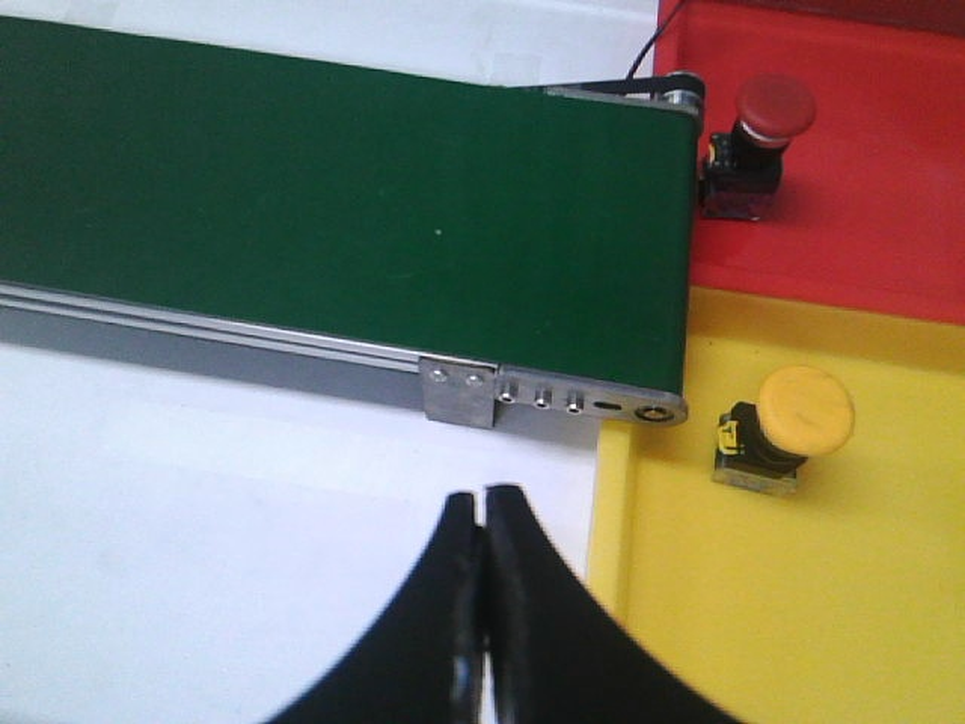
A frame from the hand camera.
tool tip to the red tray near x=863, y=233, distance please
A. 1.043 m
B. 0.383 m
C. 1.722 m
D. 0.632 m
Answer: B
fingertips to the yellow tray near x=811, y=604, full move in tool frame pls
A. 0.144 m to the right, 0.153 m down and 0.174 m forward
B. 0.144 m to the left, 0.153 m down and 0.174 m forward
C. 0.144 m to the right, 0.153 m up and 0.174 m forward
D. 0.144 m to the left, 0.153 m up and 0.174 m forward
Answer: A
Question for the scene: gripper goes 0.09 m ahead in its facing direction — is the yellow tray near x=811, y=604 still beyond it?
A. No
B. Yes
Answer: B
